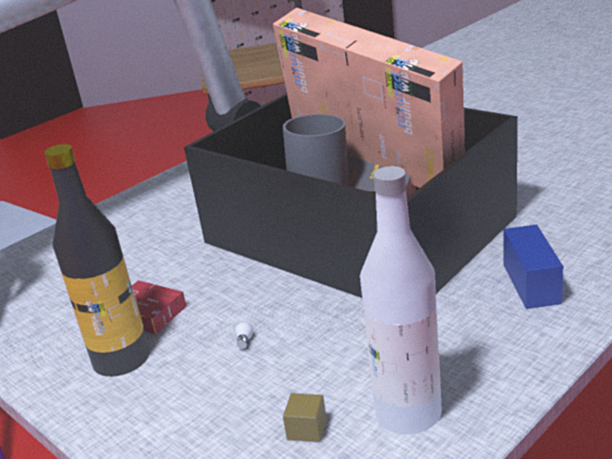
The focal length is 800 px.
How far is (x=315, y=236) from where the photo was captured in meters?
1.111

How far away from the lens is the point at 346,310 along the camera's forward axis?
1089 millimetres

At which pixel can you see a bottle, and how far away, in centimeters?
(95, 273), 95.2 centimeters

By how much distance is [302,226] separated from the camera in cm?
111.8

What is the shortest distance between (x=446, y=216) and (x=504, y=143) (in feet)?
0.551

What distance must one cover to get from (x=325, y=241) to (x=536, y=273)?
0.935ft

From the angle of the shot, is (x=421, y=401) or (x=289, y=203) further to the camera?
(x=289, y=203)

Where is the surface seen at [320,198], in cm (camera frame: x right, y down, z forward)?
(1.9, -4.1, 106.9)

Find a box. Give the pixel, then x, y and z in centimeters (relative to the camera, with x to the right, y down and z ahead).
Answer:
(375,92), at (9.5, -18.7, 108.8)

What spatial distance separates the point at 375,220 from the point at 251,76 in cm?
192.4

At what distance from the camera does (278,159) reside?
137.8 centimetres

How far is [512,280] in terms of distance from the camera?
1.092 m

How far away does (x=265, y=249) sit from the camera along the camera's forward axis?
1.200 meters

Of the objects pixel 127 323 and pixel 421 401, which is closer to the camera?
pixel 421 401

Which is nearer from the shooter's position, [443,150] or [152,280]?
[443,150]

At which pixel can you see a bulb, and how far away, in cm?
(243, 333), 104.0 cm

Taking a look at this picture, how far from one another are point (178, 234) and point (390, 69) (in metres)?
0.485

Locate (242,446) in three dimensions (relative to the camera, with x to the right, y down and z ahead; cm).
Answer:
(-7.0, 24.1, 89.0)

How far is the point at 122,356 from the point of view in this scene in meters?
1.015

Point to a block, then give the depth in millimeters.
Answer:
[533,266], 1015 millimeters

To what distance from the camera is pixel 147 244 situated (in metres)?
1.316
